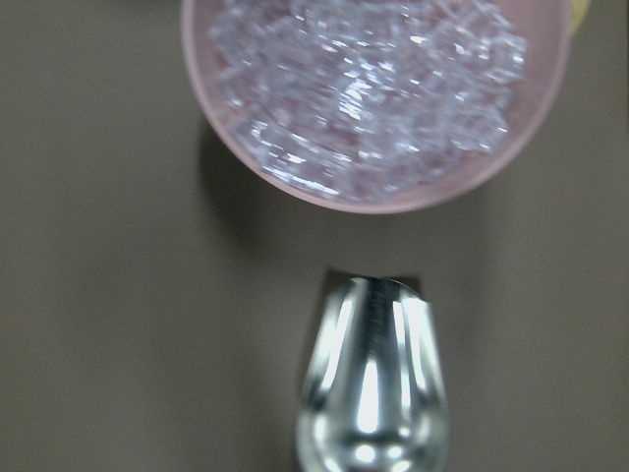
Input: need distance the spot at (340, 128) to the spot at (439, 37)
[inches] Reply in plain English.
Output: ~3.4in
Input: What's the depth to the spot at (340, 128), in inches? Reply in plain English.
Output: Maybe 10.9in.
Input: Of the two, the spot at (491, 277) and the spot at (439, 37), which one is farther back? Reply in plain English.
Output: That would be the spot at (491, 277).
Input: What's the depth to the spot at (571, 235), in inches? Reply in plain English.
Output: 13.4in.
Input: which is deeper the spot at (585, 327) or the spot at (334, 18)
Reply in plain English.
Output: The spot at (585, 327) is farther.
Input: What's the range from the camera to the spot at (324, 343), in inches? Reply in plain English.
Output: Roughly 13.0in.
